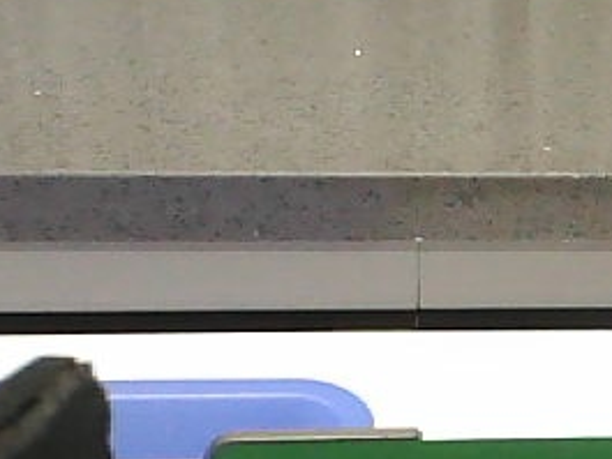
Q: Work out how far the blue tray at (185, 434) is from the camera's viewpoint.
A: 53.0 centimetres.
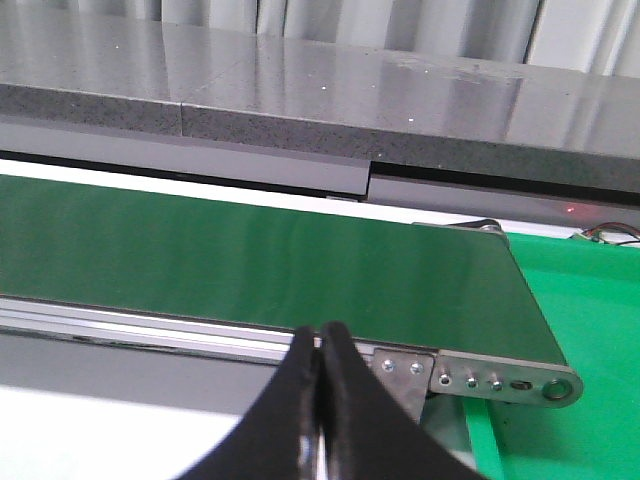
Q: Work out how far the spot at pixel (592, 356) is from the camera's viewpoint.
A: 38.8 centimetres.
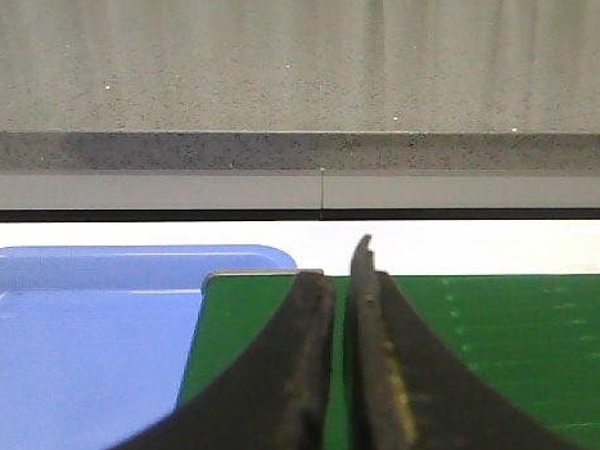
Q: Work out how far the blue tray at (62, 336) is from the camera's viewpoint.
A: 48.4 centimetres.
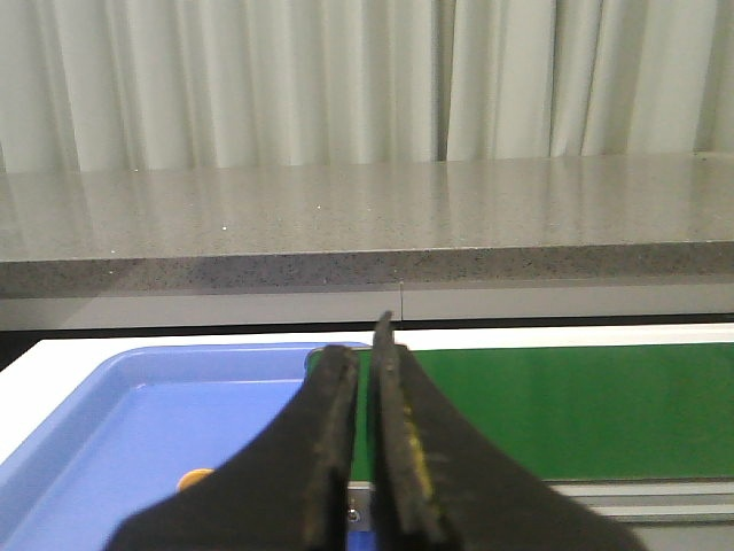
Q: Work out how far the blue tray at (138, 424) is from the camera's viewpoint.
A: 47.9 centimetres.
